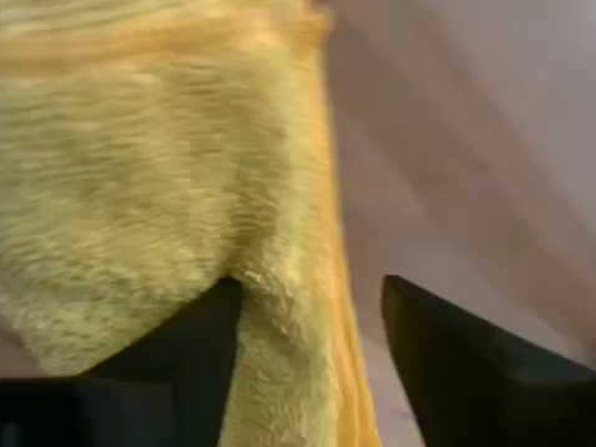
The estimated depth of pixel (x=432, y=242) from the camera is 139 mm.
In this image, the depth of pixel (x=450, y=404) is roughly 74 mm.
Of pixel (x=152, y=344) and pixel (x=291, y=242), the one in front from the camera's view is pixel (x=152, y=344).
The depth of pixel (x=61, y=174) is 88 mm.
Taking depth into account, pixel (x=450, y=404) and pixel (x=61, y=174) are 93 mm apart.
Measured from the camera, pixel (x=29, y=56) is 78 mm away.
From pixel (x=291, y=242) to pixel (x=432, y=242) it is 57 mm.
